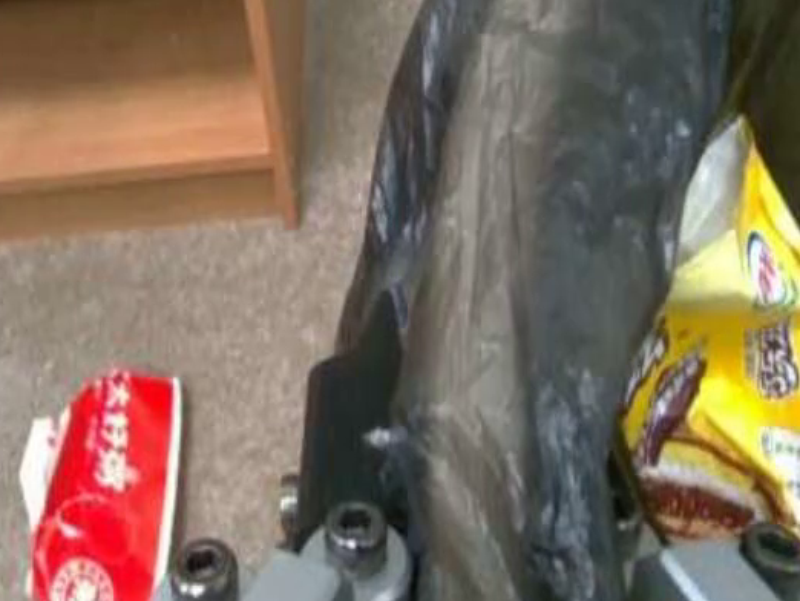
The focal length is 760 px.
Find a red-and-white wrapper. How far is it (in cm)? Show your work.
Pixel: (101, 537)
Edges: (46, 492), (173, 511)
Apparent span = √((173 − 46)² + (511 − 492)²) = 128 px
Physical span ≈ 8.7 cm
Distance = focal length × physical span / apparent span = 760 × 8.7 / 128 = 51.7 cm
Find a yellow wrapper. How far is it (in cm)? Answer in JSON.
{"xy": [745, 391], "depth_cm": 24.7}
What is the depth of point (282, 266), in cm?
66.7
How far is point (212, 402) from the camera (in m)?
0.61
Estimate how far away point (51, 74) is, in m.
0.71
